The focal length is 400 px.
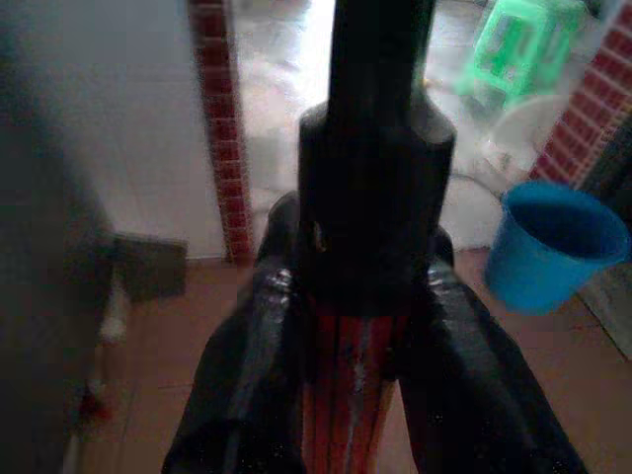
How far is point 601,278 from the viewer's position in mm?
1062

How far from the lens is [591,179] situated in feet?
3.415

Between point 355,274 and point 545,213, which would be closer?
point 355,274

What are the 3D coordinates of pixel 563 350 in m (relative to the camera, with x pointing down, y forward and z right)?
(0.263, 0.901, 0.549)

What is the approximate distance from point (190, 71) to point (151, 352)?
1.922ft

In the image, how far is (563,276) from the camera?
2.807ft

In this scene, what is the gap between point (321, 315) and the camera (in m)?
0.074

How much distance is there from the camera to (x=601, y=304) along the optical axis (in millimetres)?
1002

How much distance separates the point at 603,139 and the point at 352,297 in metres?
1.142

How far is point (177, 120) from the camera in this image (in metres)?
0.758

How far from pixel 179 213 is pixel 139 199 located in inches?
3.40

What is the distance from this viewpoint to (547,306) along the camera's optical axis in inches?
37.58

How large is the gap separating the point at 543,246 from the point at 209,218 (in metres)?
0.726

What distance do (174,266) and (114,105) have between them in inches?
15.32

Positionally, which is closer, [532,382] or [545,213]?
[532,382]

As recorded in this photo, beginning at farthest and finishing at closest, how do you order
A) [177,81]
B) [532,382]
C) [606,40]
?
[606,40] → [177,81] → [532,382]

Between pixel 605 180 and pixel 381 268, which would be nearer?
pixel 381 268

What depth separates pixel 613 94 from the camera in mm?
914

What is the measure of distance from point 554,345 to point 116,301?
986 millimetres

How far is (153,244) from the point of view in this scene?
952 mm

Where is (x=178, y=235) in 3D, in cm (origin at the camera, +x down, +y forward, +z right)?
(0.5, 95.1, -33.2)

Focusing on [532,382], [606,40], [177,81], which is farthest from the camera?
[606,40]

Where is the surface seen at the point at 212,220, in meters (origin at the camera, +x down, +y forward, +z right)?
(-0.029, 0.930, -0.244)
